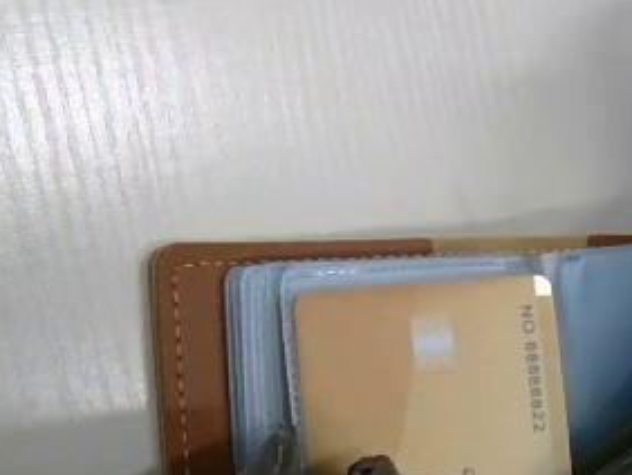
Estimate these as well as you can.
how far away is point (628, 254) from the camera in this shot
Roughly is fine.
187mm
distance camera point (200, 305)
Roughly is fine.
147mm
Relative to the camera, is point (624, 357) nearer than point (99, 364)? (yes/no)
no
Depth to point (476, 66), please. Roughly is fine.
200mm
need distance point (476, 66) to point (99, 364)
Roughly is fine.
109mm
